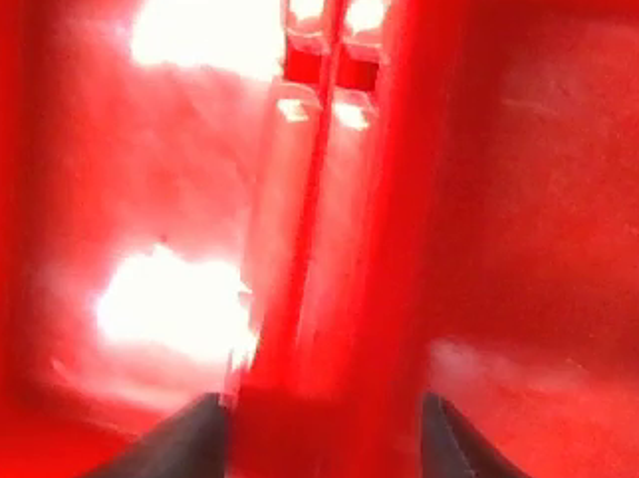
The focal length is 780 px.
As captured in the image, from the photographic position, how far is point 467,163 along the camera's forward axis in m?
0.202

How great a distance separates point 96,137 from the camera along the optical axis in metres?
0.229

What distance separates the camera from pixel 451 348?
0.693ft

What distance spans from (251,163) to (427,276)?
57mm

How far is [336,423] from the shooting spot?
0.141 meters

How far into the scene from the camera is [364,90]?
12.9 centimetres

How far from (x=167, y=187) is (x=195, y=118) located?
0.071 feet

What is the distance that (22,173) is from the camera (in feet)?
0.749

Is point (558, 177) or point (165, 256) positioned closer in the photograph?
point (558, 177)

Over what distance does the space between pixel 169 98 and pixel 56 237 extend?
0.056m

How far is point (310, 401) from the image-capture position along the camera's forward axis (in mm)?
140

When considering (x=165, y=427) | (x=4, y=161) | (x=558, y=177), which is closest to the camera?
(x=165, y=427)

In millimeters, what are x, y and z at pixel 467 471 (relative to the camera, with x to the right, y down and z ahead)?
(19, 31, 100)

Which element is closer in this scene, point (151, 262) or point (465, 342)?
point (465, 342)

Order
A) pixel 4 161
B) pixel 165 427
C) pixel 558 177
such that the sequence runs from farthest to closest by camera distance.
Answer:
1. pixel 4 161
2. pixel 558 177
3. pixel 165 427

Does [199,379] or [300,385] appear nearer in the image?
[300,385]

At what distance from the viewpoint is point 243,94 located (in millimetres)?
215

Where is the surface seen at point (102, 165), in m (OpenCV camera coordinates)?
(-0.062, -0.021, 0.230)

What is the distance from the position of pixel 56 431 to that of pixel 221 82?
0.117m

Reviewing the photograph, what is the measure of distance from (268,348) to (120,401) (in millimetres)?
118

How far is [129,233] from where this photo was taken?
0.232 metres

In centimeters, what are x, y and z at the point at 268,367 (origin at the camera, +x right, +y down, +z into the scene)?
(-0.9, 2.4, 14.1)

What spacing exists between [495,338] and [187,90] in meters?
0.108
